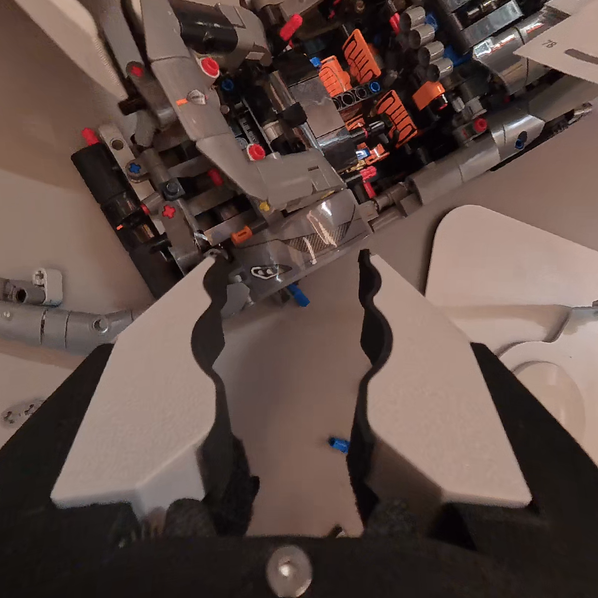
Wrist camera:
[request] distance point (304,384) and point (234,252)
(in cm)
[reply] 8.3cm.
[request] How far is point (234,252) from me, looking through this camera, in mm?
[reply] 151mm.
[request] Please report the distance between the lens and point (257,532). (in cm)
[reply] 18.7cm.
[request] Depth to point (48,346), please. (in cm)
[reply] 15.6cm.
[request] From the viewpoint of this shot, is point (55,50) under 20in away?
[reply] Yes.
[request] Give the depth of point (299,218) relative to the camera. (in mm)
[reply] 148mm.
